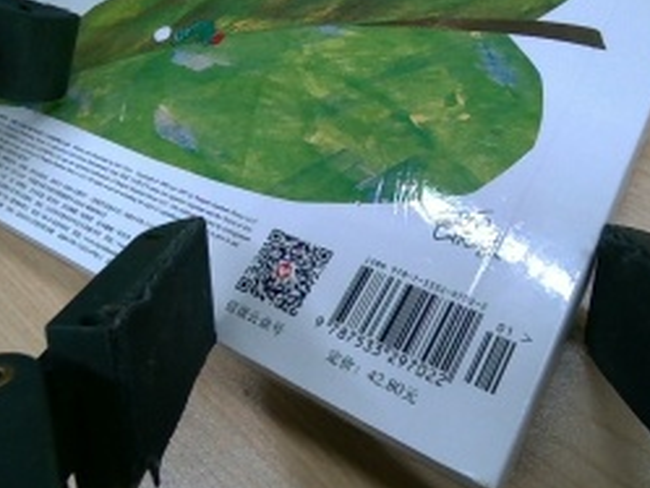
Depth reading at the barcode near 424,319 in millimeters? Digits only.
88
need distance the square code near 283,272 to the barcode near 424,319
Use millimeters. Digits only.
25
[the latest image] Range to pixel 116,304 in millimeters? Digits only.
69
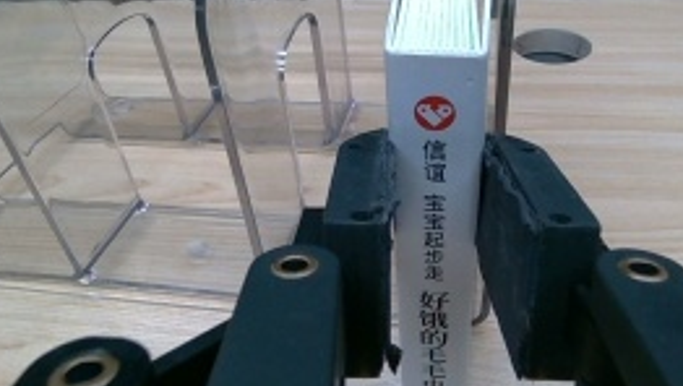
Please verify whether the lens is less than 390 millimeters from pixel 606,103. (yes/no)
Yes
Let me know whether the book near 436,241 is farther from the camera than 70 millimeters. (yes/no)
Yes
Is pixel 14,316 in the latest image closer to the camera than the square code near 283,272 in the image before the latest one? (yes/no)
No
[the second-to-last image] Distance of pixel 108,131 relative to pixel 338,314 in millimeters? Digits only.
77
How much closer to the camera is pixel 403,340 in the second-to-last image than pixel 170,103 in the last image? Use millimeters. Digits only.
260
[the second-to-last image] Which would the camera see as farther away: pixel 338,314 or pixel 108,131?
pixel 108,131
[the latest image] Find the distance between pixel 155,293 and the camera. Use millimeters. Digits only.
234
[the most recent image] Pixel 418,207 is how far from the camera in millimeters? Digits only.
98
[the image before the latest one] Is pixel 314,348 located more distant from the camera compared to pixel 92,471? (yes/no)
Yes
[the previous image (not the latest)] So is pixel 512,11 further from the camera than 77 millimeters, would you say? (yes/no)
Yes
